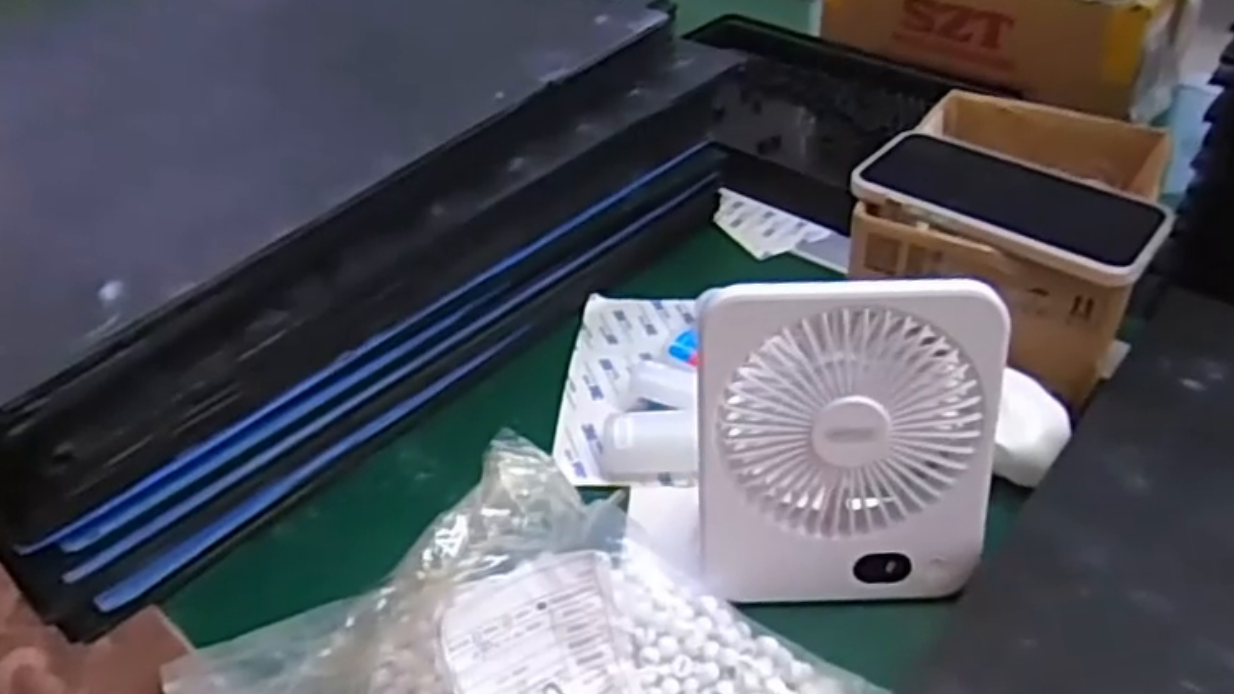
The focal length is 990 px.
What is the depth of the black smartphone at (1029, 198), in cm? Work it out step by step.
Edge pixels: (869, 157), (1155, 252)
Real size parallel to the image plane ≈ 17.3 cm
Apparent size = sqrt((1155 - 869)^2 + (252 - 157)^2) = 301 px
Depth = focal length * real size / apparent size = 990 * 17.3 / 301 = 56.9 cm
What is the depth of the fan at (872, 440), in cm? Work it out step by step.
Edge pixels: (852, 280), (852, 601)
Real size parallel to the image plane ≈ 14.3 cm
Apparent size = 601 - 280 = 321 px
Depth = focal length * real size / apparent size = 990 * 14.3 / 321 = 44.1 cm
